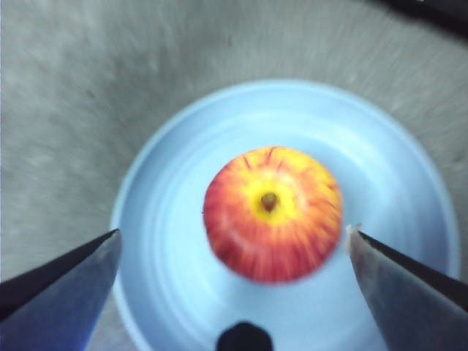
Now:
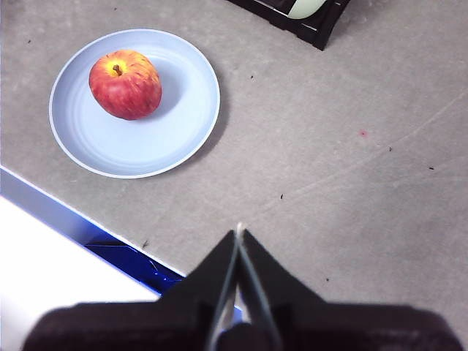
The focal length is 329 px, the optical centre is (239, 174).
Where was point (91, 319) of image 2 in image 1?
on the gripper
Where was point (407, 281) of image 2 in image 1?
out of view
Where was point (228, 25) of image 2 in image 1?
[432, 74]
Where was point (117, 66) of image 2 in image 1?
[273, 199]
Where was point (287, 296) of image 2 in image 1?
on the gripper
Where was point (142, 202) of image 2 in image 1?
out of view
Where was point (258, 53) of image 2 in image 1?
out of view
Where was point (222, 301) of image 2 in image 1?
on the gripper
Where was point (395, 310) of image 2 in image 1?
on the gripper
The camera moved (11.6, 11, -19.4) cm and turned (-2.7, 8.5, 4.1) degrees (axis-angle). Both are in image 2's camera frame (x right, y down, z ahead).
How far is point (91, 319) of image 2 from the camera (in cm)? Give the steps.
In image 1: it moves with the camera, so can't triangulate
Depth ≈ 5.3 cm
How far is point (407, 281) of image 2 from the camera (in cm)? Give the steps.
In image 1: out of view, so can't triangulate
Depth ≈ 36.1 cm
